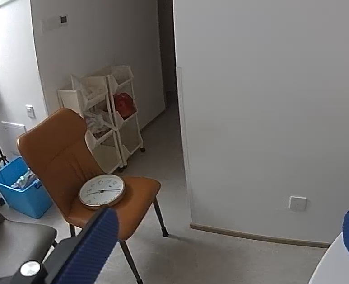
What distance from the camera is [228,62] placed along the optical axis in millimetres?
1168

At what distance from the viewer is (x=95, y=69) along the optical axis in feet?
7.467

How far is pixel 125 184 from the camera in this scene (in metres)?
1.466

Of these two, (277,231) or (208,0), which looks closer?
(208,0)

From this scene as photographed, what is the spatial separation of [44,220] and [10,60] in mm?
1234

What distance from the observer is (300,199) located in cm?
133.2

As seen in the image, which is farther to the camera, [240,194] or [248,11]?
[240,194]

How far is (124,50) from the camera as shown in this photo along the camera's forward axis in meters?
2.598

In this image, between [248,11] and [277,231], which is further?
[277,231]

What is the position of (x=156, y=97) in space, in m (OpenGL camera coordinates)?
(-0.220, 0.527, -3.337)

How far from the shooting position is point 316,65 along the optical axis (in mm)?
1005

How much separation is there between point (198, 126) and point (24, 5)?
1.476 metres

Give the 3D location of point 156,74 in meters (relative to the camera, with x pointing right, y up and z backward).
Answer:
(-0.233, 0.790, -3.226)

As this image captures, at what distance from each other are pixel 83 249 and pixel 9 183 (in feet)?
8.304

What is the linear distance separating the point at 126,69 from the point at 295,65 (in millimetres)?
1612

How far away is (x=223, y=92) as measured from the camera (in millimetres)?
1242

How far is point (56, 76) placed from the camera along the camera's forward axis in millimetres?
1888

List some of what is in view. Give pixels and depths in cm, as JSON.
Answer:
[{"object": "blue bin", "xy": [21, 192], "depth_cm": 178.5}, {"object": "orange chair", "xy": [87, 176], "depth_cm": 151.7}]
